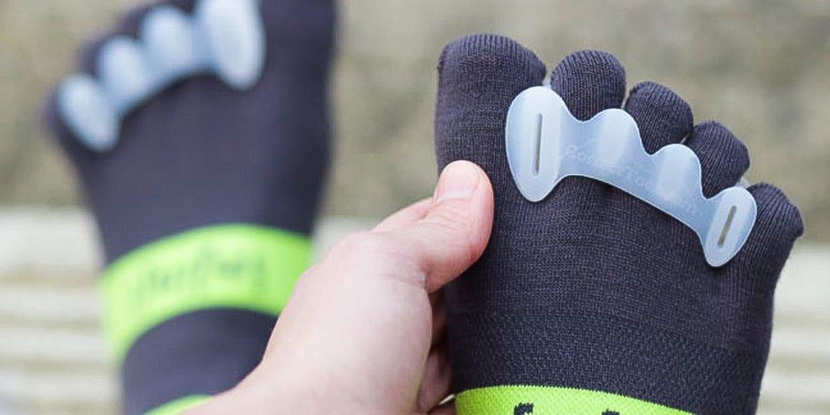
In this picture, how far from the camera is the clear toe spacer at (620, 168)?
41.9 cm
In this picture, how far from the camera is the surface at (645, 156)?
41.8 cm
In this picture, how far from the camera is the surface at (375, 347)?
37.7 cm
